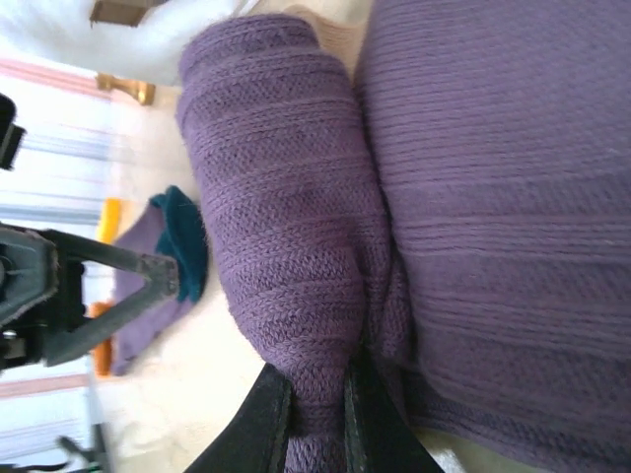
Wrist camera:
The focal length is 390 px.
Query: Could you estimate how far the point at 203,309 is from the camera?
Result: Depth: 0.215 metres.
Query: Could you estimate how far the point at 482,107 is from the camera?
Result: Depth: 0.081 metres.
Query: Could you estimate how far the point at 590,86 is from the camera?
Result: Depth: 0.066 metres.
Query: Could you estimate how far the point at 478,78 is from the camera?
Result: Depth: 0.083 metres.
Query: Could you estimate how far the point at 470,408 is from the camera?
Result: Depth: 0.080 metres.
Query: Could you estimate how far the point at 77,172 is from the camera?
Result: Depth: 0.651 metres.
